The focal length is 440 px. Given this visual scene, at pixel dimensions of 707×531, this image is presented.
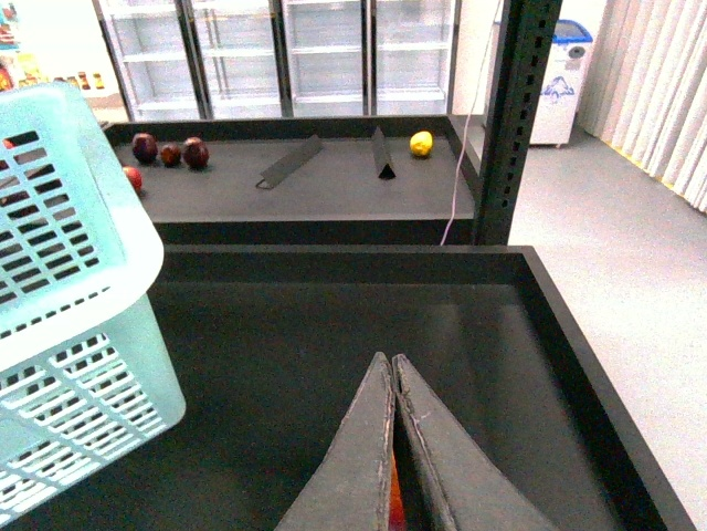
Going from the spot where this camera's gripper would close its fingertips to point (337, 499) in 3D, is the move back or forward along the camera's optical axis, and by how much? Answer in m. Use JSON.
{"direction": "back", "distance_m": 0.040}

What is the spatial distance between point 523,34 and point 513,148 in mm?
165

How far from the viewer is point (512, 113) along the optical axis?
67.2 cm

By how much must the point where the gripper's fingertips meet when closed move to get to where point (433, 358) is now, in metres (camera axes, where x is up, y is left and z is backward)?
(-0.111, -0.113, -0.566)

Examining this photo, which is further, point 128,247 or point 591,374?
point 591,374

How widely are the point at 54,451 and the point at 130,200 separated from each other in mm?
187

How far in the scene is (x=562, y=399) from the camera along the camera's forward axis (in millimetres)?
595

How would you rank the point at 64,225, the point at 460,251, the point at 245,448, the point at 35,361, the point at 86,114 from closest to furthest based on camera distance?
1. the point at 35,361
2. the point at 86,114
3. the point at 64,225
4. the point at 245,448
5. the point at 460,251

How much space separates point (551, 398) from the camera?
597mm

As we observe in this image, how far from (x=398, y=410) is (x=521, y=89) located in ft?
2.24

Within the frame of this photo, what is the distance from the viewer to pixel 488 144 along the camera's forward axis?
28.75 inches

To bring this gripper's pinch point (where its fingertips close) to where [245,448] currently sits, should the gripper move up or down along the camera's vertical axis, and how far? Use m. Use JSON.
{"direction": "down", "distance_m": 0.196}

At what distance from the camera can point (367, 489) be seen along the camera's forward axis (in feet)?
0.20

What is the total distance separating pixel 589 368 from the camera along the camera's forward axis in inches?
21.54

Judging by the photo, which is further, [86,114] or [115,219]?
[86,114]

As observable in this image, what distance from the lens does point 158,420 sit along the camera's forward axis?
0.32m

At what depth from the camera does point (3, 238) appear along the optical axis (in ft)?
1.37

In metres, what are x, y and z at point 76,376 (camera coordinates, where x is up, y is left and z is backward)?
(-0.059, 0.155, -0.244)

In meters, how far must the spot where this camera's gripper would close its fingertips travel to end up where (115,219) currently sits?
0.21

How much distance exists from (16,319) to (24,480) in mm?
201

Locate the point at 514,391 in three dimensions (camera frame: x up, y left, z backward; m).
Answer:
(-0.168, -0.224, -0.612)

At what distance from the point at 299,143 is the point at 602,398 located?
122.0 cm

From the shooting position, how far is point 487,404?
59.2 centimetres

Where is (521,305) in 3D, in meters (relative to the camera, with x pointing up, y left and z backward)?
(-0.061, -0.291, -0.760)

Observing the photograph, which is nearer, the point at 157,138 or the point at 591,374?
the point at 591,374

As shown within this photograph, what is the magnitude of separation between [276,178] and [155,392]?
0.98 metres

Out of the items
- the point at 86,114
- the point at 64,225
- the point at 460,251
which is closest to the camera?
the point at 86,114
